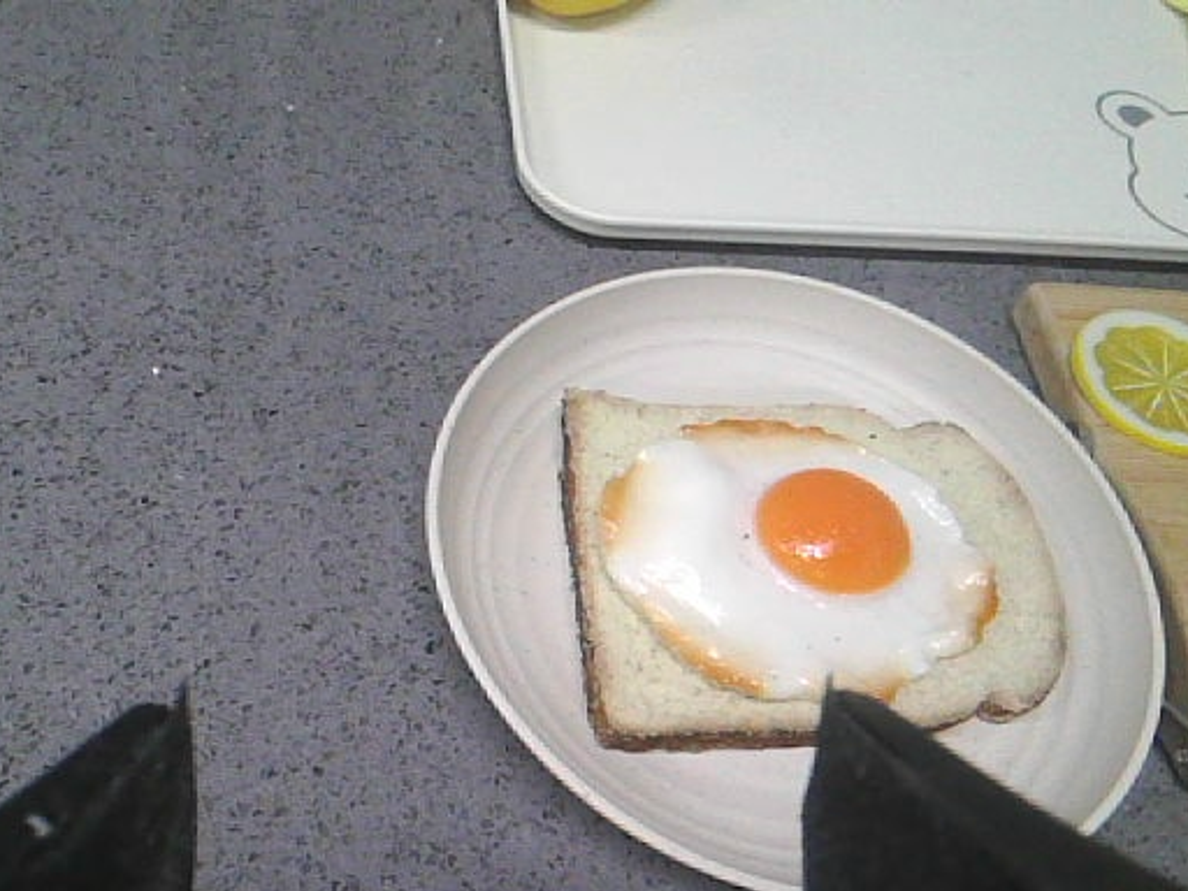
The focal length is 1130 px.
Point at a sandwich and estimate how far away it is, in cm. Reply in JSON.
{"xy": [808, 569], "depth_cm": 29.9}
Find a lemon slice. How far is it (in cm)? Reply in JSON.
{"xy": [1156, 379], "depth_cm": 36.6}
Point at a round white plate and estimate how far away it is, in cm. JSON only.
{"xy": [518, 497], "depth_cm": 32.8}
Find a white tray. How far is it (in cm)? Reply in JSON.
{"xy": [843, 119], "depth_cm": 45.5}
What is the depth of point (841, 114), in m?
0.457
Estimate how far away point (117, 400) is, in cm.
33.5
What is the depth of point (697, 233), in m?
0.398
